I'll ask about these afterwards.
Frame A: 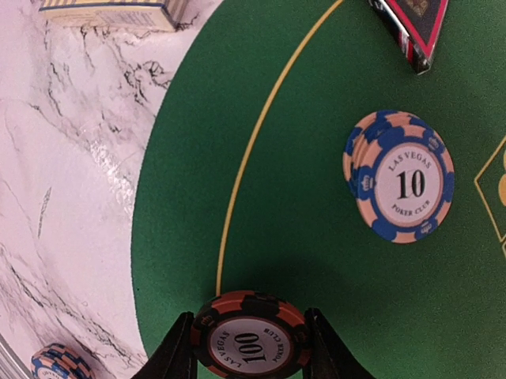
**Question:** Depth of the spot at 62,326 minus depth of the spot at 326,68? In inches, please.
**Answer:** Approximately 0.8 inches.

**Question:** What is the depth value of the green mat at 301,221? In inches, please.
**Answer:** 3.9 inches, roughly.

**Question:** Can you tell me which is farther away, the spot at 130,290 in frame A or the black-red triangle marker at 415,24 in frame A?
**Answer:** The spot at 130,290 in frame A, by depth.

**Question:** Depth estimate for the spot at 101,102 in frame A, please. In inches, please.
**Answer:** The camera is 3.9 inches from the spot at 101,102 in frame A.

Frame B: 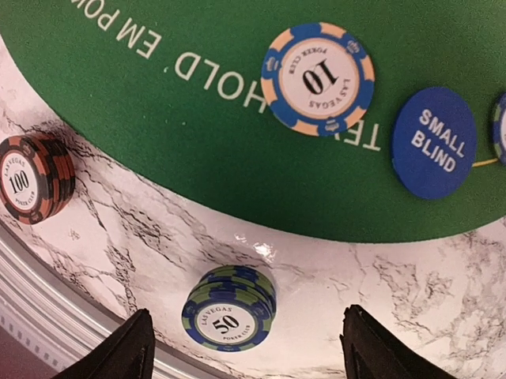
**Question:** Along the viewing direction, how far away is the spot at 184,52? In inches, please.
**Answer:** About 3.6 inches from the camera.

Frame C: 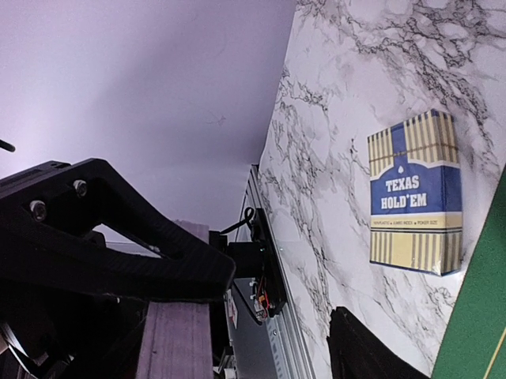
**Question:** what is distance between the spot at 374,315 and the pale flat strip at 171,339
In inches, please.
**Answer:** Estimated: 7.4 inches.

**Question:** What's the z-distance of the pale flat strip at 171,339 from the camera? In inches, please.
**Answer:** It's 2.2 inches away.

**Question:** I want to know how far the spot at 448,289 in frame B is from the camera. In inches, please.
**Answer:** It's about 5.0 inches away.

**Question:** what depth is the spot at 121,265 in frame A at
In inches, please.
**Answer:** Roughly 4.2 inches from the viewpoint.

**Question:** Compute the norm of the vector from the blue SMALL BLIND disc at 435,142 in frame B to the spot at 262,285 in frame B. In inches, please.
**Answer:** Estimated: 3.8 inches.

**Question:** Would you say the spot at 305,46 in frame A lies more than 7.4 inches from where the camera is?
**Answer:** No.

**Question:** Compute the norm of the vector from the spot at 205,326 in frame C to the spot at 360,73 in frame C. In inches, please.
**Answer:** Roughly 9.4 inches in a straight line.

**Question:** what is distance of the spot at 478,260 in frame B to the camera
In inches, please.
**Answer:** Approximately 4.7 inches.

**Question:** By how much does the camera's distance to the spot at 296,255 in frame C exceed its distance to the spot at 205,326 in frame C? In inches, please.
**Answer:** It's 11.1 inches farther away.

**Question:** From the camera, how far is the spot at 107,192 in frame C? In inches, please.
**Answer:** The depth is 3.8 inches.

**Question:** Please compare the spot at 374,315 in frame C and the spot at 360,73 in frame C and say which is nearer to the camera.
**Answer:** Going with the spot at 374,315 in frame C.

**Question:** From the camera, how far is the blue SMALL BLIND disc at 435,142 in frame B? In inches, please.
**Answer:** About 3.7 inches from the camera.

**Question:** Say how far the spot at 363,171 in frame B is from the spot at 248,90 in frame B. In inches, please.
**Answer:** Just about 2.2 inches.

